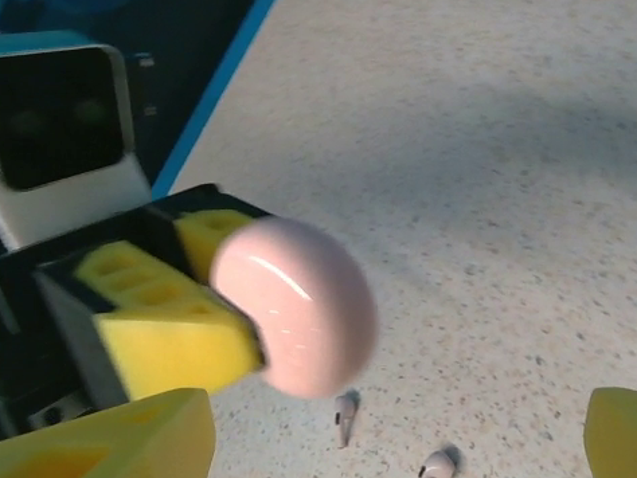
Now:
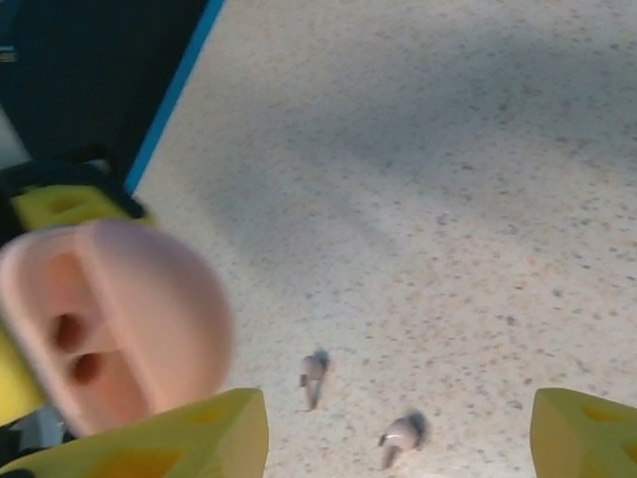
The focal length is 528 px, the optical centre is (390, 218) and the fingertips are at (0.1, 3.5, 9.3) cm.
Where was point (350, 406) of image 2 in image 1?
[383, 442]
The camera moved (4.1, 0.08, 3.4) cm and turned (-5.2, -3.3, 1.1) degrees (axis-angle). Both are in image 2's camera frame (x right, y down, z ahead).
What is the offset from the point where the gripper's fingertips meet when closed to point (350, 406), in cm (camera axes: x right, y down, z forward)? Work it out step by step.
Match in image 1: (383, 442)
Lens distortion: small
Corrected for the turn = (383, 442) rotated by (5.2, 3.3, -1.1) degrees = (417, 387)
Shift in x = 417 - 350 = 67 px
Pixels from centre = 417 - 390 = 27 px
Depth = (focal length × move right - pixels from centre × move ahead) / shift = (528 × 4.1 - 27 × 3.4) / 67 = (2164.8 - 91.8) / 67 = 2073 / 67 = 30.9 cm
Right of the camera = (x - centre x) × depth / focal length = (350 - 390) × 30.9 / 528 = -2.3 cm
Down from the camera = (y - centre y) × depth / focal length = (406 - 218) × 30.9 / 528 = 11.0 cm
From the fingertips = (right, down, depth) - fingertips = (-2.3, 11.0, 30.9) - (0.1, 3.5, 9.3) = (-2.4, 7.5, 21.6) cm
Between the fingers? no
